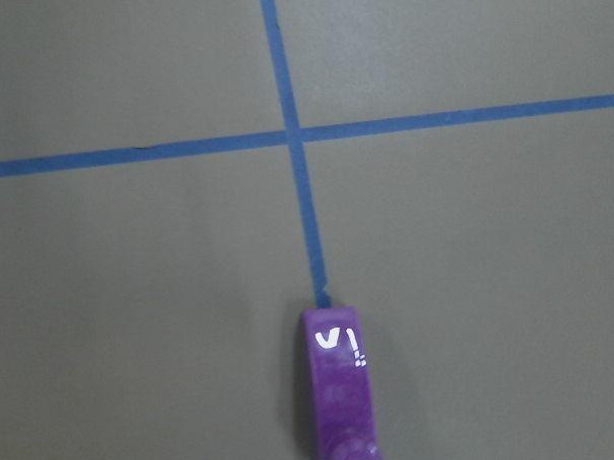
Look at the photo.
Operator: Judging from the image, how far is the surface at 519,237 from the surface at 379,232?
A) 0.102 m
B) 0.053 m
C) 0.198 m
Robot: A
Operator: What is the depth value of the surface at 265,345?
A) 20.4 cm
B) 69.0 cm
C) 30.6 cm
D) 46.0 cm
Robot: C
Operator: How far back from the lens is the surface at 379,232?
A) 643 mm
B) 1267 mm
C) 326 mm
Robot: C
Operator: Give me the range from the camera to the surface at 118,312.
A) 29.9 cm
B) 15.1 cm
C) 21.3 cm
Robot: A
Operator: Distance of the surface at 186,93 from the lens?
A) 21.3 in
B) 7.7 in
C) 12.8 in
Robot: C
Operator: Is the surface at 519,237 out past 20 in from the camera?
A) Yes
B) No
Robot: B
